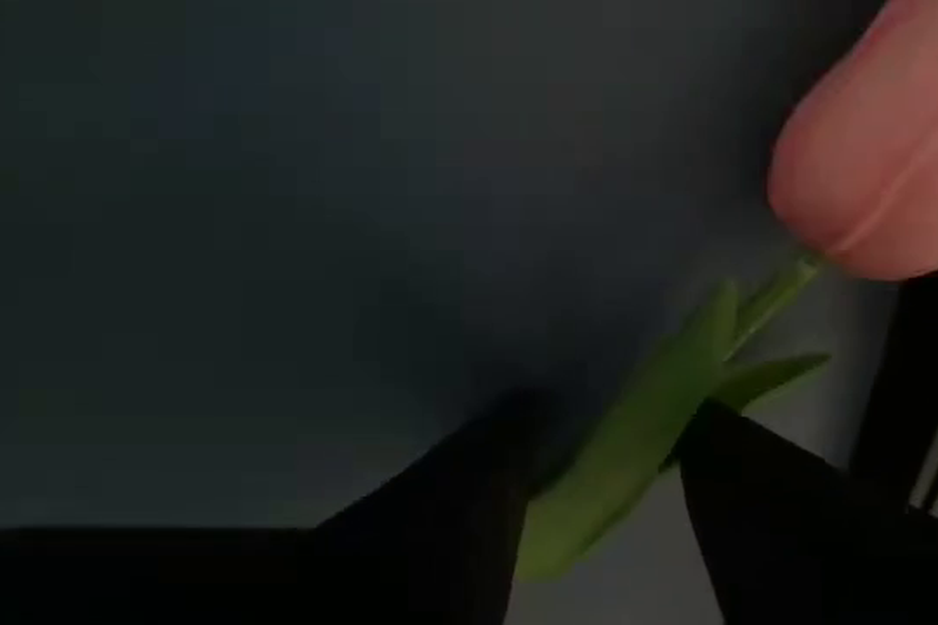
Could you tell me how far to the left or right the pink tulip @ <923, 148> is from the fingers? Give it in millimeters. 36 millimeters right, more or less.
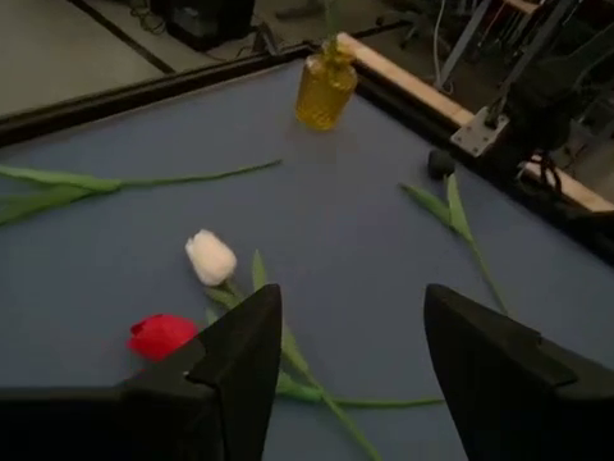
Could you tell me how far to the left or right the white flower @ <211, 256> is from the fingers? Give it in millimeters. 98 millimeters left, more or less.
